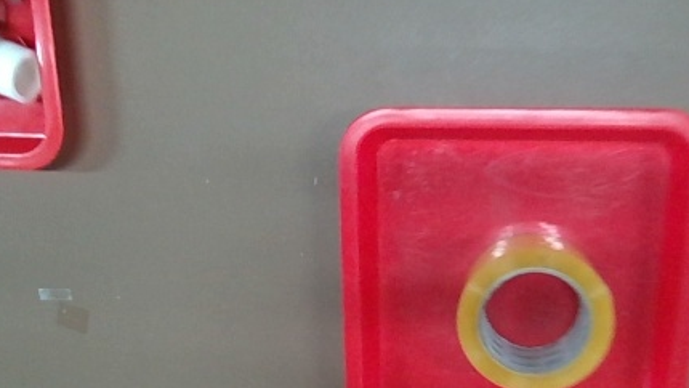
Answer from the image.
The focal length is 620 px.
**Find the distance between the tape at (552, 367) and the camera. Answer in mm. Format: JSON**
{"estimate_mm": 464}

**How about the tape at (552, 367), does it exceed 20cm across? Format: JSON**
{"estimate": false}

